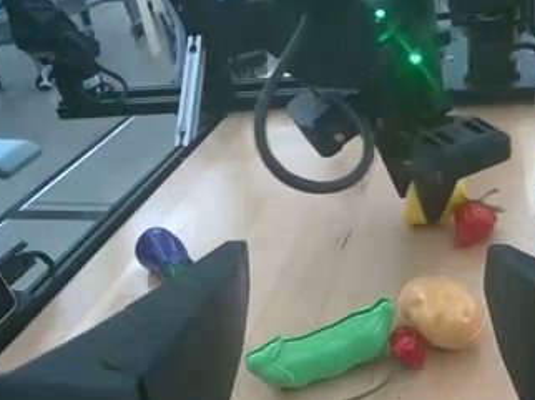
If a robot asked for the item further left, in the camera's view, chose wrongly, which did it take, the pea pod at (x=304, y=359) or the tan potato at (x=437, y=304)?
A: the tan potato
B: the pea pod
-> A
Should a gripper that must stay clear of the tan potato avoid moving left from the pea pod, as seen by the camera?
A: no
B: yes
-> A
